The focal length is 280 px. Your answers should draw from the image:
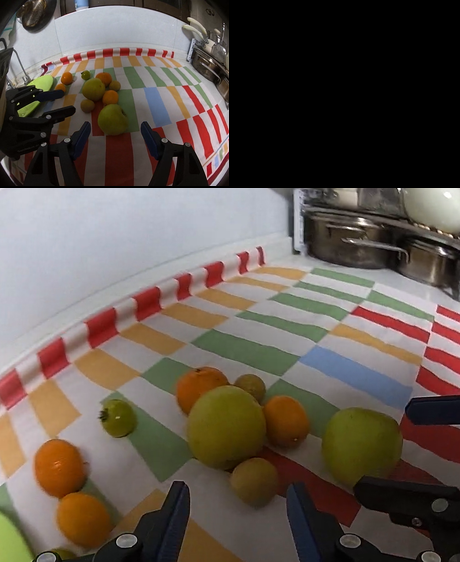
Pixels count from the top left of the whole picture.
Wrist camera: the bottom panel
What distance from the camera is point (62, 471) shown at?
0.496 ft

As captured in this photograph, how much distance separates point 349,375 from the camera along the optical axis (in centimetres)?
24.1

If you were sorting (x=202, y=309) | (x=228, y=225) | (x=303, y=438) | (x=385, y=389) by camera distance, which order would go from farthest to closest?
(x=228, y=225), (x=202, y=309), (x=385, y=389), (x=303, y=438)

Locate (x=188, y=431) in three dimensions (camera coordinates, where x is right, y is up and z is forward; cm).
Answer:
(-2.4, -3.3, 16.1)

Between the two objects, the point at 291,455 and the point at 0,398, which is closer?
the point at 291,455

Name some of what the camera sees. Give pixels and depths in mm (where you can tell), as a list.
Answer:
- white tiled wall (82,244): 288 mm
- big green apple (360,445): 132 mm
- checked cloth (355,376): 239 mm
- small green tomato-like fruit (119,417): 196 mm
- white ceramic pot (437,200)

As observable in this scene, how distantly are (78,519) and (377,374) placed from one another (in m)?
0.266

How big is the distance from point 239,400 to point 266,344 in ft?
0.468

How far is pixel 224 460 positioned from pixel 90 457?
0.369ft

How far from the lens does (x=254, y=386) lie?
0.208 m

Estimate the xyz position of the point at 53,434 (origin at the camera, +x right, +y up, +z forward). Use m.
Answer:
(-0.162, -0.048, 0.215)

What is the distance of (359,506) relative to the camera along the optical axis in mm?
141

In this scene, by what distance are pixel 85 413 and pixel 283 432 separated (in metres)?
0.179

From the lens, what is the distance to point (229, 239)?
1.586 ft

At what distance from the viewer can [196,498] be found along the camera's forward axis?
0.519 feet

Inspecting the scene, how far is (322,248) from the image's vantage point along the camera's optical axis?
0.558m

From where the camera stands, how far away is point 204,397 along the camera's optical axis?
16.6 cm

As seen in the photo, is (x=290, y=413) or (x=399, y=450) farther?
(x=290, y=413)
